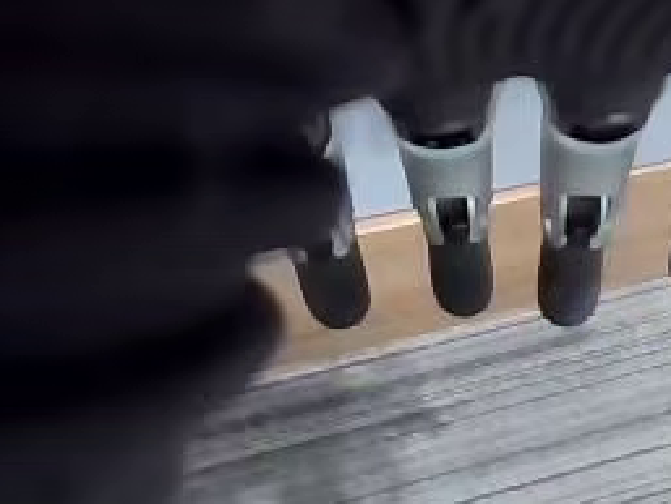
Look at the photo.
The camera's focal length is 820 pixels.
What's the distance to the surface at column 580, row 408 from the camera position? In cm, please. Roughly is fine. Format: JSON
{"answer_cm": 52}
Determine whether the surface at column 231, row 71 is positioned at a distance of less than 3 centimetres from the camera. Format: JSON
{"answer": false}
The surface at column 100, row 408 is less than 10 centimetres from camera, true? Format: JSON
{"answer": true}
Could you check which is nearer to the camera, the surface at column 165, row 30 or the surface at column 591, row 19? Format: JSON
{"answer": "surface at column 165, row 30"}
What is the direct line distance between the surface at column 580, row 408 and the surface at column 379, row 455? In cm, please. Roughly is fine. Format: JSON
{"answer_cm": 14}
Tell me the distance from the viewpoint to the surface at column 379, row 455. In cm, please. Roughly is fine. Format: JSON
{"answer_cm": 52}
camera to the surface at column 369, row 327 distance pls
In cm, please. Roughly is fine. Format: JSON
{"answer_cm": 52}
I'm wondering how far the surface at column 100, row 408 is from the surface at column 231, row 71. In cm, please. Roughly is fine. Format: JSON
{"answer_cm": 3}
